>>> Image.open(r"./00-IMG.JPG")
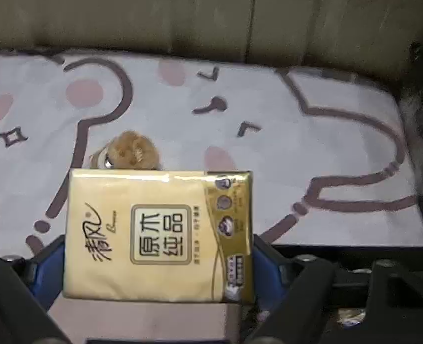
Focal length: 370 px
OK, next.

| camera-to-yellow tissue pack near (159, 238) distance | 12.7 cm. |
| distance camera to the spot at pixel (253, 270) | 12.7 cm. |
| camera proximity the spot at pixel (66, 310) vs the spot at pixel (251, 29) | The spot at pixel (66, 310). |
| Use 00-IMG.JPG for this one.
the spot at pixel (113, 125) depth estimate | 36.5 cm. |
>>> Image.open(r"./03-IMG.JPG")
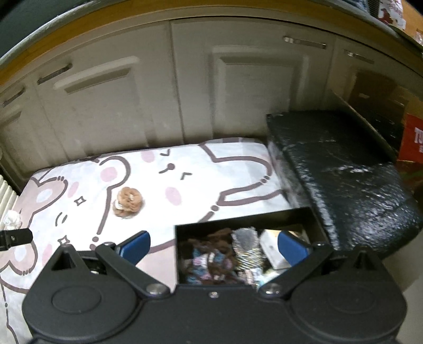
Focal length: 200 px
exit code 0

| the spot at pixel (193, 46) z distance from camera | 30.1 cm. |
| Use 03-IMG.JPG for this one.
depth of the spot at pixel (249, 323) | 4.2 cm. |
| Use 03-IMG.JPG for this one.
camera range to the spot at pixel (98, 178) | 39.6 cm. |
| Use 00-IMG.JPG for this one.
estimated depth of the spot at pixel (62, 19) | 40.0 cm. |
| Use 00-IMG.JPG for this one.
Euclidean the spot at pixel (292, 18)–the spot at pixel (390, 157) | 18.8 cm. |
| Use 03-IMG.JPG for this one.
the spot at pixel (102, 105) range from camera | 36.0 cm. |
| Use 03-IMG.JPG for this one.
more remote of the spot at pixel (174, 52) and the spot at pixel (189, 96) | The spot at pixel (189, 96). |
